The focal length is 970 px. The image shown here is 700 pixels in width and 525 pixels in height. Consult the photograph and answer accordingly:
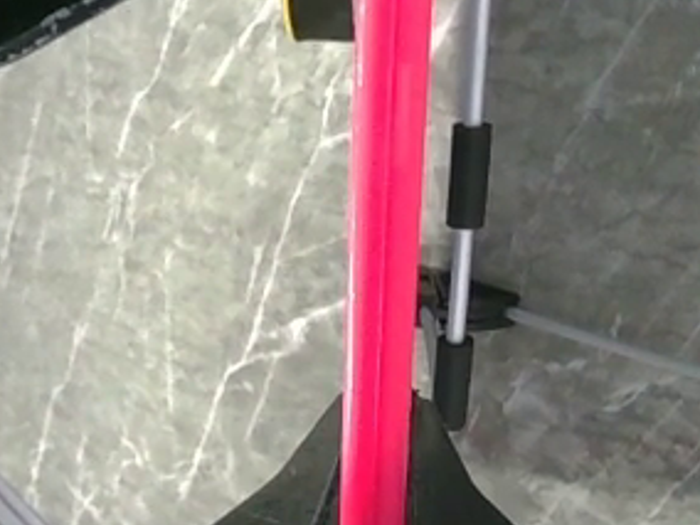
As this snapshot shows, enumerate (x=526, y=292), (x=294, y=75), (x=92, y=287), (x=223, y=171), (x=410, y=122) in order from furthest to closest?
1. (x=92, y=287)
2. (x=223, y=171)
3. (x=294, y=75)
4. (x=526, y=292)
5. (x=410, y=122)

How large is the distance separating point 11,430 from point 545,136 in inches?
21.42

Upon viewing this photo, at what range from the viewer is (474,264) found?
0.385 m

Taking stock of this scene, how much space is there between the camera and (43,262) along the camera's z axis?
2.163 ft

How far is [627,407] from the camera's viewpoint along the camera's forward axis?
1.123ft

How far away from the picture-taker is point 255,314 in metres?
0.497

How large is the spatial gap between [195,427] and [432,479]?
46.8 centimetres

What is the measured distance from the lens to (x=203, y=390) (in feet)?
1.783

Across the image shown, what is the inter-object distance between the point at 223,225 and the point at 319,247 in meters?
0.074

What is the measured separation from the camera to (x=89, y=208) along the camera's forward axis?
602mm

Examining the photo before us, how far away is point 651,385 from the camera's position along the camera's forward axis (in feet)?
1.093

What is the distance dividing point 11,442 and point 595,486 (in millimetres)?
531

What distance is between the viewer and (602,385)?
0.349 m

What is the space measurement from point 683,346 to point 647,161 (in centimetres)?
6.4

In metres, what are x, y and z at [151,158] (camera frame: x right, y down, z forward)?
(-0.108, -0.057, 0.544)

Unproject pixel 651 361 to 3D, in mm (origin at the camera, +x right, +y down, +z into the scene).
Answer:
(105, 34, 331)

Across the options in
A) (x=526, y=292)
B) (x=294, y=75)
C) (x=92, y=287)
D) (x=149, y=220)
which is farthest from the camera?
(x=92, y=287)

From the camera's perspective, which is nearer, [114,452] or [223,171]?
[223,171]

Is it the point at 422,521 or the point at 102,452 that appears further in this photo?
the point at 102,452

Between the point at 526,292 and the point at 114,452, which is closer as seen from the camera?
the point at 526,292

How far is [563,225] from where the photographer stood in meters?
0.351

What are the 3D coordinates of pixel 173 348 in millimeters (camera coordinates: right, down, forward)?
(-100, 49, 558)

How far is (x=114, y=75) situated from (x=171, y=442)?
0.214 meters
